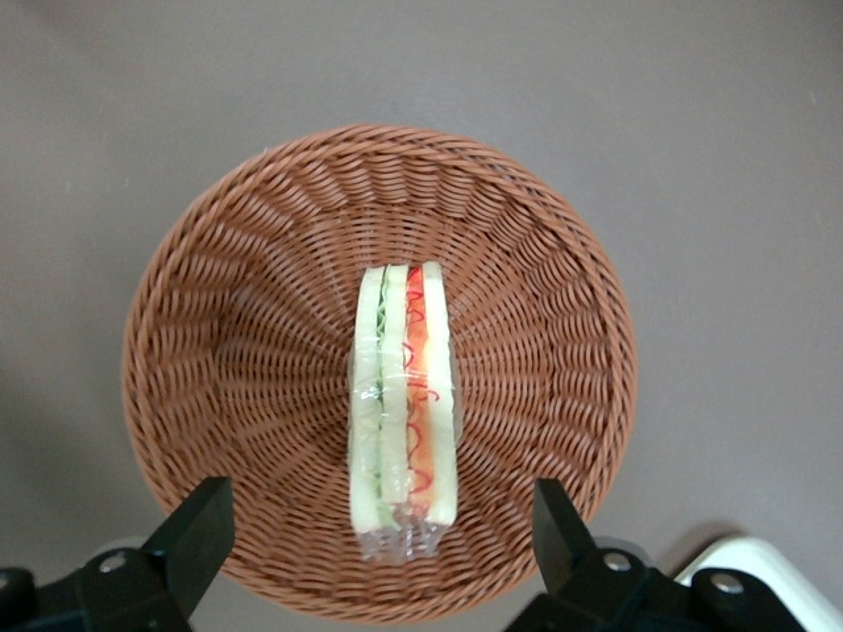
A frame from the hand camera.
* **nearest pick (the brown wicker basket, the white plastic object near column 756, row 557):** brown wicker basket
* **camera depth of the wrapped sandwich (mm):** 245
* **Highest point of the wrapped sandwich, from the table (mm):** 127
